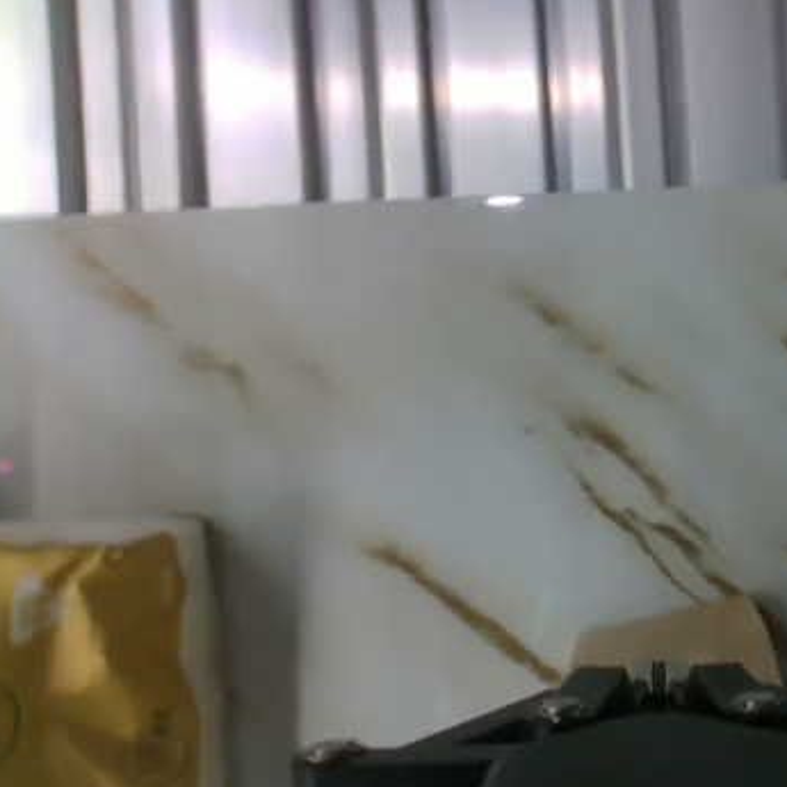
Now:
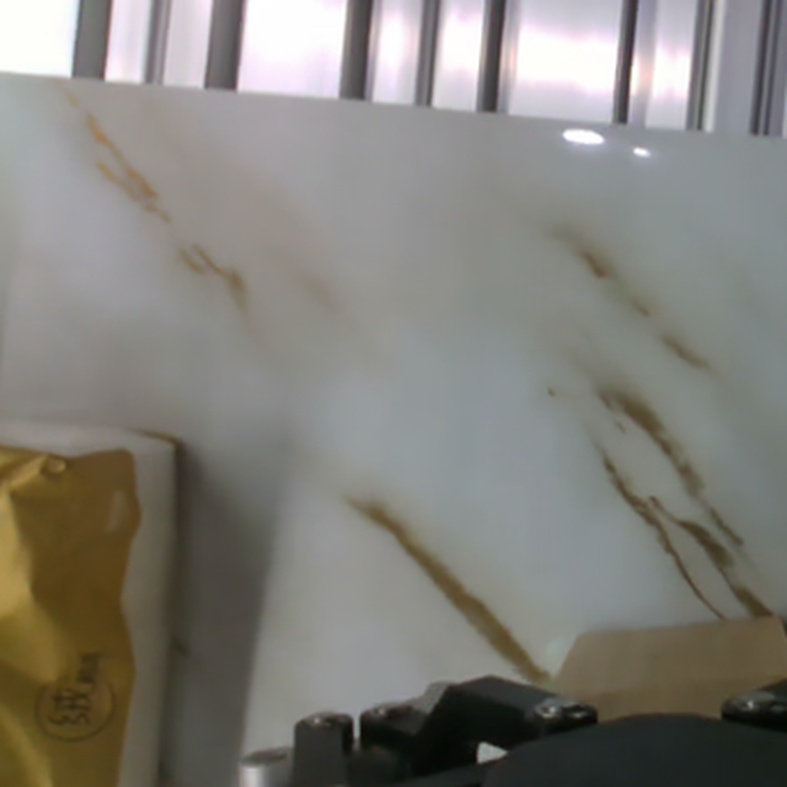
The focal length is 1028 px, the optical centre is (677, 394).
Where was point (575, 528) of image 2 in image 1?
[562, 543]
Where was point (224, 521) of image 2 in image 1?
[255, 582]
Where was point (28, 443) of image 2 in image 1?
[86, 539]
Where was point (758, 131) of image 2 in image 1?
[671, 179]
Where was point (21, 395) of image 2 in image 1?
[58, 498]
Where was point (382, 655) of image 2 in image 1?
[410, 678]
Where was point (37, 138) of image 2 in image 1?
[39, 270]
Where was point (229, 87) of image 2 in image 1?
[202, 204]
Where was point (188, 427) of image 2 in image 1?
[211, 504]
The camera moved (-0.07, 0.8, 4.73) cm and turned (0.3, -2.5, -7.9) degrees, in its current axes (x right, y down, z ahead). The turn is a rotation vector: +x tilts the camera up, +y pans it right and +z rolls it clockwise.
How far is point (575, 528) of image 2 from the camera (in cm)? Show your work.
Match in image 1: (562, 543)
Lens distortion: small
Without the rotation = (562, 543) rotated by (-0.3, 2.5, 7.9) degrees = (587, 534)
Parallax in x = 587 - 575 = 12 px
Pixels from centre = 587 - 677 = -90 px
Depth = (focal length * move right - pixels from centre * move ahead) / parallax = (1028 * (-0.07) - (-90) * 4.73) / 12 = (-71.96 - (-425.7)) / 12 = 353.74 / 12 = 29.5 cm
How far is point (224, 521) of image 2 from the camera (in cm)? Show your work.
Match in image 1: (255, 582)
Lens distortion: small
Without the rotation = (255, 582) rotated by (-0.3, 2.5, 7.9) degrees = (284, 528)
Parallax in x = 284 - 224 = 60 px
Pixels from centre = 284 - 677 = -393 px
Depth = (focal length * move right - pixels from centre * move ahead) / parallax = (1028 * (-0.07) - (-393) * 4.73) / 60 = (-71.96 - (-1858.89)) / 60 = 1786.93 / 60 = 29.8 cm
